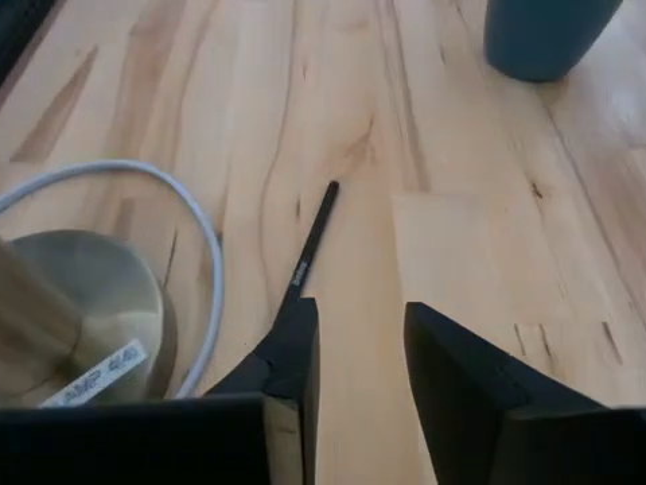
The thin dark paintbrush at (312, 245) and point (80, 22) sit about 25 cm from each other.
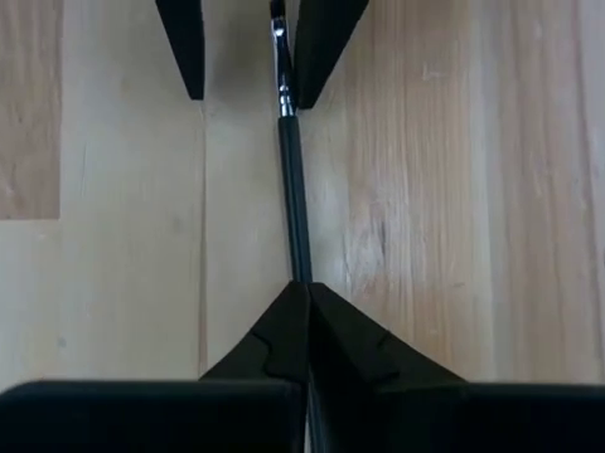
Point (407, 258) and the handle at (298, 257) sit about 3 cm from each other.
